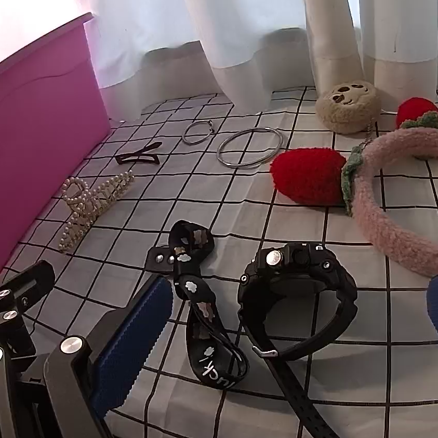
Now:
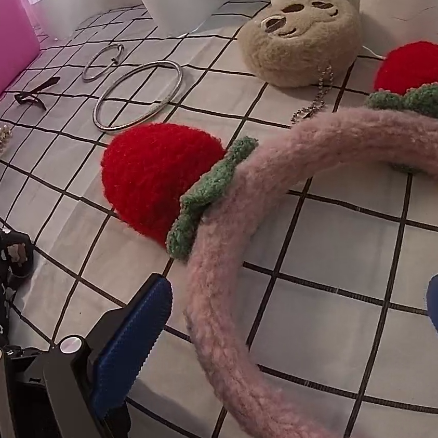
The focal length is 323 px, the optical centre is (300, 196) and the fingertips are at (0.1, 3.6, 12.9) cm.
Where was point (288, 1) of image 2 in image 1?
[337, 86]
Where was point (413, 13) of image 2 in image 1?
[405, 84]
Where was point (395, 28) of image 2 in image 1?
[397, 94]
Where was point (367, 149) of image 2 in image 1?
[406, 148]
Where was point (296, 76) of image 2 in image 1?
[356, 124]
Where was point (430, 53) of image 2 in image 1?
[420, 102]
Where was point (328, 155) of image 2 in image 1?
[392, 152]
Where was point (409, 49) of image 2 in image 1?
[409, 101]
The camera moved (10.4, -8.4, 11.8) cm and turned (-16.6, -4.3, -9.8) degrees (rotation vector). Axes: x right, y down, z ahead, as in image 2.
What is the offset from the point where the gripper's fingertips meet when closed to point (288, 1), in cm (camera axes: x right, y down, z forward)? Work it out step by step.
Same point in image 1: (337, 86)
Lens distortion: too large to triangulate
Estimated depth ≈ 17.6 cm
Right of the camera ≈ -0.7 cm
Down from the camera ≈ -12.3 cm
From the fingertips = (right, down, depth) - fingertips = (-0.7, -12.3, 17.6) - (0.1, 3.6, 12.9) = (-0.8, -15.9, 4.7) cm
Is that point where the fingertips would close? no
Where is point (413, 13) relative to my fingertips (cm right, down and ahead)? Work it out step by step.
Same point in image 1: (405, 84)
Lens distortion: too large to triangulate
Estimated depth ≈ 16.0 cm
Right of the camera ≈ 6.7 cm
Down from the camera ≈ -10.8 cm
From the fingertips = (right, down, depth) - fingertips = (6.7, -10.8, 16.0) - (0.1, 3.6, 12.9) = (6.6, -14.4, 3.1) cm
Is that point where the fingertips would close? no
